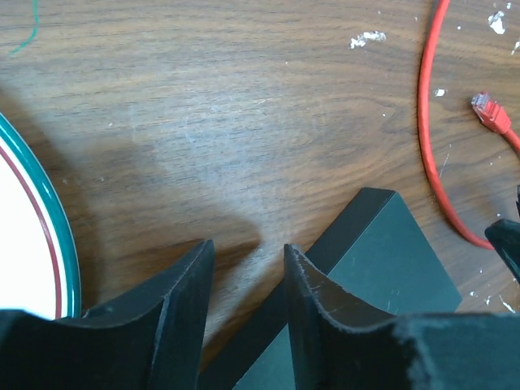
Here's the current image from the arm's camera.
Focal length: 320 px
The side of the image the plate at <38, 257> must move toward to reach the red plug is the right.
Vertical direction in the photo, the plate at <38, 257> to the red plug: up.
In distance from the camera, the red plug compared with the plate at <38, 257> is farther.
